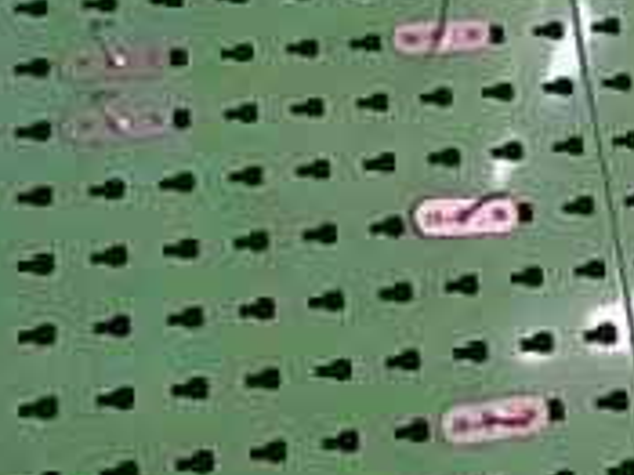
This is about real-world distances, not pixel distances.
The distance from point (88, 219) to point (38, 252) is 1.5 in.
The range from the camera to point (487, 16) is 24.1 in.
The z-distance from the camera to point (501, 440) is 21.6 in.
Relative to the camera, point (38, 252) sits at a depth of 23.0 in.
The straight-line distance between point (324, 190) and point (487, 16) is 7.7 in.
